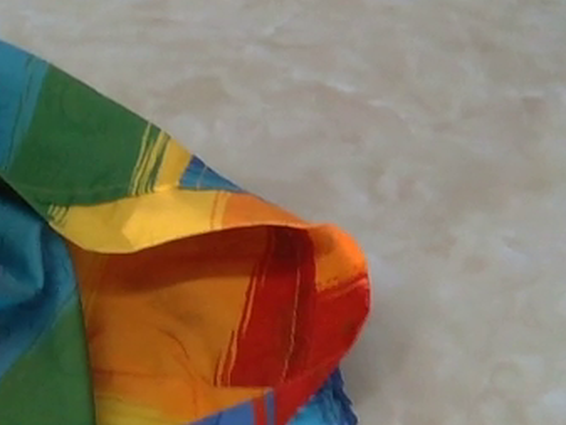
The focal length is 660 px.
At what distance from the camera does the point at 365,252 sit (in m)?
0.263

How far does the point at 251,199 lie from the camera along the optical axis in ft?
0.718

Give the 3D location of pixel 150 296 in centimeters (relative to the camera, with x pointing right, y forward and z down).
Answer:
(-4.6, 23.5, 2.9)

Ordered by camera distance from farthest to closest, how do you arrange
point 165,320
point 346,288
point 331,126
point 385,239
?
point 331,126 → point 385,239 → point 165,320 → point 346,288

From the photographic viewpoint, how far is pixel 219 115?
0.306 metres

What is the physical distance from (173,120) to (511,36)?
0.193 metres

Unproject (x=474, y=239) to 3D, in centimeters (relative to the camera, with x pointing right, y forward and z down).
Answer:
(7.9, 26.9, 1.1)

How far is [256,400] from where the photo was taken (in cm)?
17.2

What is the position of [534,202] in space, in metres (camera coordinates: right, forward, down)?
(0.110, 0.283, -0.004)

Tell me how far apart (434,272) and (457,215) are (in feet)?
0.107

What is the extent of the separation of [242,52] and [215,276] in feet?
0.476

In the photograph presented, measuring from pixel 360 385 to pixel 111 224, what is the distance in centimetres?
10.0

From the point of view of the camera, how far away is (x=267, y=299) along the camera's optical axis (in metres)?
0.226

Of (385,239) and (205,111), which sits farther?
(205,111)

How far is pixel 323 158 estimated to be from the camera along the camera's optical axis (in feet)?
0.960

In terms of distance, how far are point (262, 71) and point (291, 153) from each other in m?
0.057

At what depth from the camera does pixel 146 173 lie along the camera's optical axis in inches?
9.27

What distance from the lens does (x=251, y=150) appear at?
293 millimetres

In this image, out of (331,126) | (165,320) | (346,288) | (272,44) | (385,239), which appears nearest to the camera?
(346,288)

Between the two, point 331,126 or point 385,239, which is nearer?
point 385,239

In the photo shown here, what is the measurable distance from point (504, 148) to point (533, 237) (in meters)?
0.051

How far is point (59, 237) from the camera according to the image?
0.218m

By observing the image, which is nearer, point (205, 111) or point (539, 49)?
point (205, 111)
